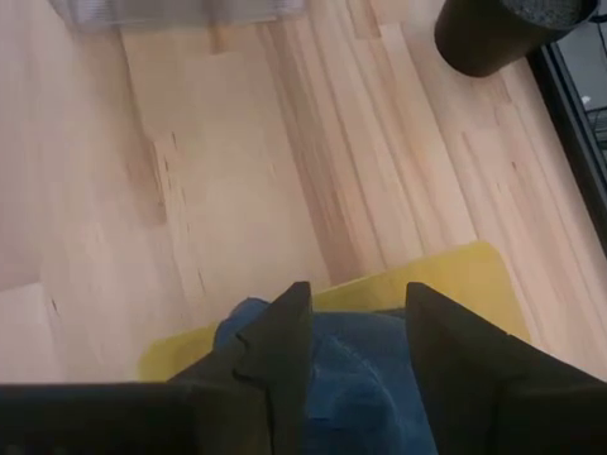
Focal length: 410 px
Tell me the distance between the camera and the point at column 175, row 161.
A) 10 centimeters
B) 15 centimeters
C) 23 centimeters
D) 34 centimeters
D)
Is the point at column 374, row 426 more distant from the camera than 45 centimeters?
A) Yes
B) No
B)
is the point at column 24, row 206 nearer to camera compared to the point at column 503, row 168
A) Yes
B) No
A)
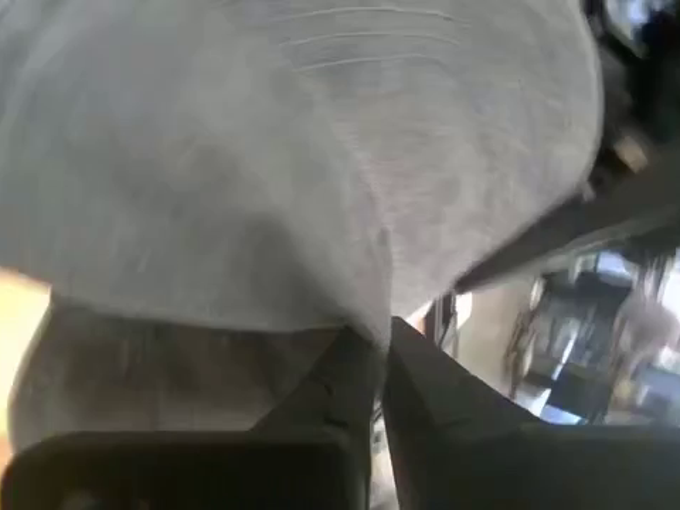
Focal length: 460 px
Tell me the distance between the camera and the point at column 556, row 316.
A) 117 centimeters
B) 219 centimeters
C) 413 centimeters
C)
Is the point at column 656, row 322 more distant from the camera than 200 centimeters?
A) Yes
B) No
A)
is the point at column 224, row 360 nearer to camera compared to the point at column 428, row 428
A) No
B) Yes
A)
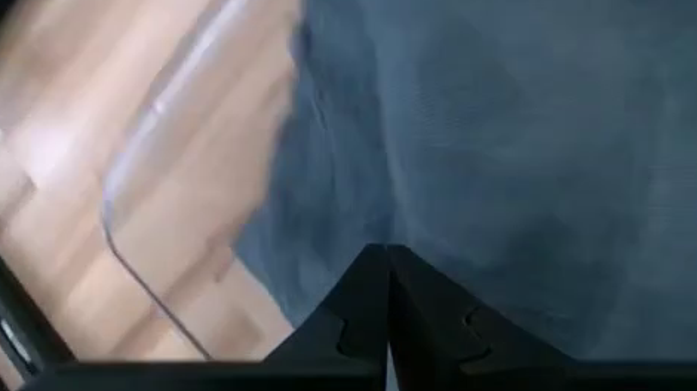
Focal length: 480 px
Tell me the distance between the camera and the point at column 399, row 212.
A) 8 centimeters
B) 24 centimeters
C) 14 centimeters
B)
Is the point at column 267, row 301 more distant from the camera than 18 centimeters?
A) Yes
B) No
A)
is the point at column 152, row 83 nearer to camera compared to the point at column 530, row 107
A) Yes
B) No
B)
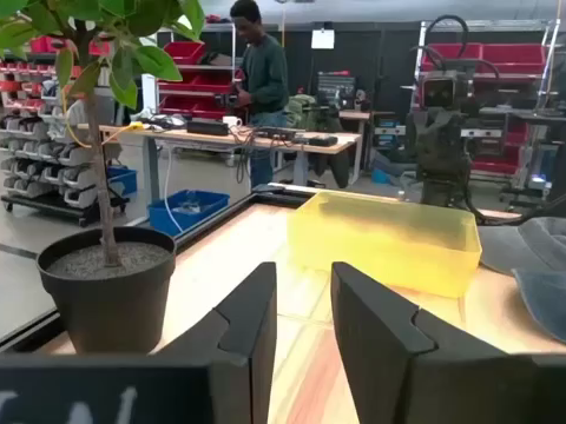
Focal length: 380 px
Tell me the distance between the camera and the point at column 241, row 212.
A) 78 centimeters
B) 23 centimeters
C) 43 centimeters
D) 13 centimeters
A)
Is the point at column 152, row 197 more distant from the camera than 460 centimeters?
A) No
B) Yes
A)
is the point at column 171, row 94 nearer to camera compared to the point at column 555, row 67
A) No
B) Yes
A)
